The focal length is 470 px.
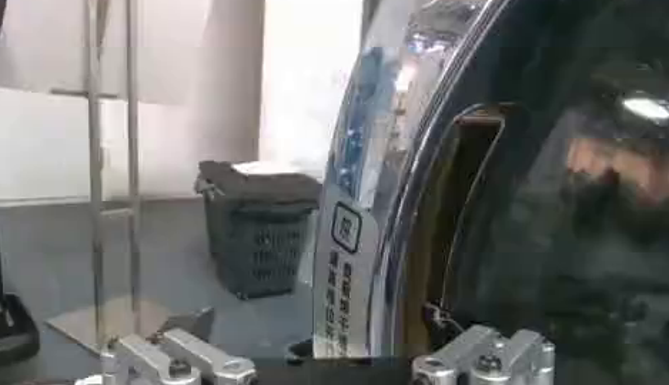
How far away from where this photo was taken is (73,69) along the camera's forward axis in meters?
1.198

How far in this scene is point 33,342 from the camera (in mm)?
876

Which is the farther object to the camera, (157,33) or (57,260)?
(57,260)

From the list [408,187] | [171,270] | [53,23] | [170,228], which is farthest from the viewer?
[170,228]

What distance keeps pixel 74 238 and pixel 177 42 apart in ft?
4.202

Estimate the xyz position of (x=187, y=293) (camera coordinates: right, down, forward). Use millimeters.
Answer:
(-514, 350, 1606)

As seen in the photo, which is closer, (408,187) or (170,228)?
(408,187)

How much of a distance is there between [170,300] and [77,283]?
0.408m

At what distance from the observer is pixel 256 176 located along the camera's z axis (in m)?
1.685

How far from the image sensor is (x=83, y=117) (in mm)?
2794

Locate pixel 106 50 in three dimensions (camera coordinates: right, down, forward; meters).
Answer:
(-0.628, -0.390, 1.257)

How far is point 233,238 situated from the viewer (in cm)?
149.0

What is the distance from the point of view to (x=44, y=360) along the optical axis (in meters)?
1.124

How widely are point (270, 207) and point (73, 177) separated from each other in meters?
1.934

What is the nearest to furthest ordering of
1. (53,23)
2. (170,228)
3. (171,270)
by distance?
(53,23) < (171,270) < (170,228)

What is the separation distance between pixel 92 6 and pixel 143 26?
0.542 ft

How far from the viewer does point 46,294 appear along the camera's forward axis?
152.2 centimetres

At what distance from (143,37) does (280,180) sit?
2.096 feet

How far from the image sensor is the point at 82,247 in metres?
2.072

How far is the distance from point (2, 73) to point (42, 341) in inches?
27.93

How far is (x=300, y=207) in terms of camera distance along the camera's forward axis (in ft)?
5.206

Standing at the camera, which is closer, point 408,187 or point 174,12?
point 408,187

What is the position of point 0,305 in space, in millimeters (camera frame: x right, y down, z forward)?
(-638, 216, 845)
